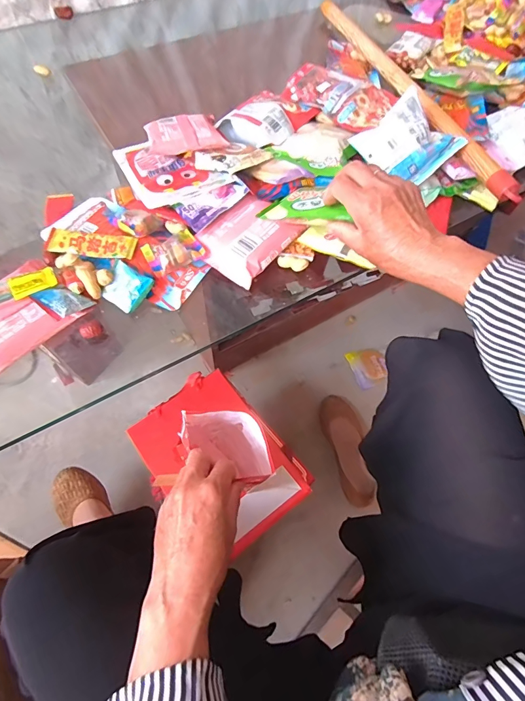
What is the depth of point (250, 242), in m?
0.46
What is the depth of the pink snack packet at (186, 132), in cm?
53.8
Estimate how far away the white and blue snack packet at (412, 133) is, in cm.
51.8
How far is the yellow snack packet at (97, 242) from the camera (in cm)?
45.7
